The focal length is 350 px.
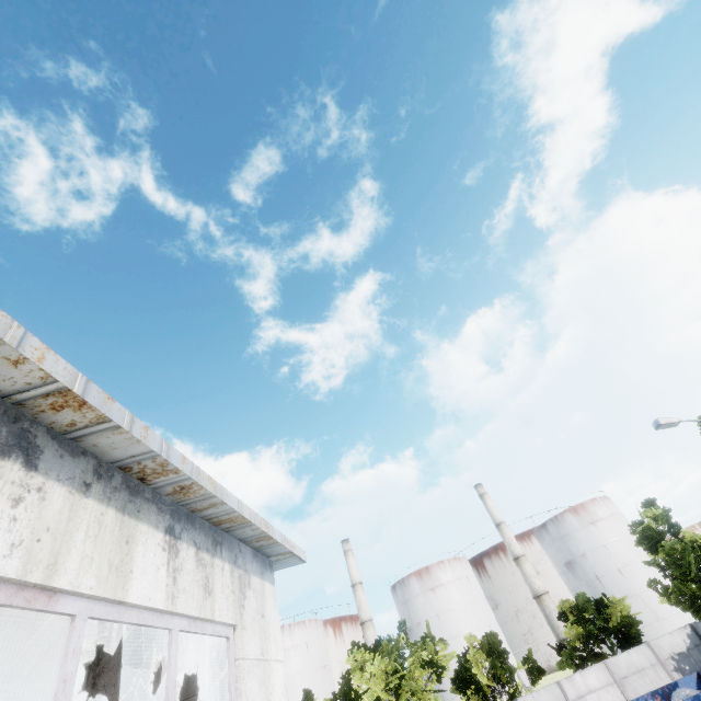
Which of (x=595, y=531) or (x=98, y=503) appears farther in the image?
(x=595, y=531)

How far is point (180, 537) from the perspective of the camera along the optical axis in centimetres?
362

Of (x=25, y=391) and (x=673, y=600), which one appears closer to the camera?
(x=25, y=391)

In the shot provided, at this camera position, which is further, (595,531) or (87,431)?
(595,531)

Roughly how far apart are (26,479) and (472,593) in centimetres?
6144

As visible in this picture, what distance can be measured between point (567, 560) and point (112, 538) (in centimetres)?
6540

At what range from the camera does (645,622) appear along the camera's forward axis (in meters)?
43.1

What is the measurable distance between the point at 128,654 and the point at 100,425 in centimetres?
480

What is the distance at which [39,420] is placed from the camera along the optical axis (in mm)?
2514

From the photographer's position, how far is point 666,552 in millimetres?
23688

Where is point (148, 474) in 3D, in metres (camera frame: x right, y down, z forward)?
(-1.89, 1.16, 3.27)

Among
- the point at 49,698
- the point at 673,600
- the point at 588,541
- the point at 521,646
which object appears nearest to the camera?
the point at 49,698

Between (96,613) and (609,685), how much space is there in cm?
3033

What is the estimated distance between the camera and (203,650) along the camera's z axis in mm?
4984

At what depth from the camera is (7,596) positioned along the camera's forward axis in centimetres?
198

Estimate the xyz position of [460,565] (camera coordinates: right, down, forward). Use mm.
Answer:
(16439, 32142, 52344)

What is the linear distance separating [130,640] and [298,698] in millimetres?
57543

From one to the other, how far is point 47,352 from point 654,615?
6540cm

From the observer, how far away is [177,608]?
10.5ft

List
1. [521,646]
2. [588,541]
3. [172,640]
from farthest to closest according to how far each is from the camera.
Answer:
[521,646], [588,541], [172,640]

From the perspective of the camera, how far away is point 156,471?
326 centimetres

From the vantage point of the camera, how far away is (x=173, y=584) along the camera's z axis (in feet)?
10.7

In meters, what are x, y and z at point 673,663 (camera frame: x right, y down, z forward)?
(18.85, 18.28, 20.48)
